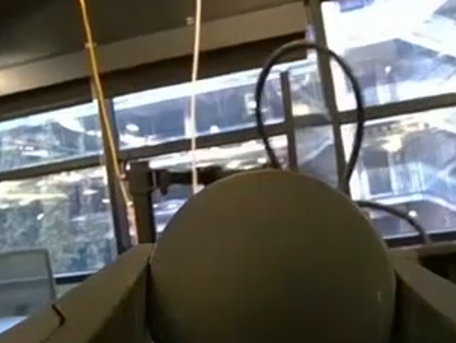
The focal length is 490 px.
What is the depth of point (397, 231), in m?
3.14
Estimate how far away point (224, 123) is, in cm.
336.0
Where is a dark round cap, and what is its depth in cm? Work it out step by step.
Pixel: (274, 296)
Opposite edges: (150, 299), (394, 299)
Size in pixels = 394 − 150 = 244 px
Physical size ≈ 4.4 cm
Distance from the camera = focal length × physical size ÷ size in pixels = 490 × 4.4 ÷ 244 = 8.8 cm
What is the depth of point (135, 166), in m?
1.14
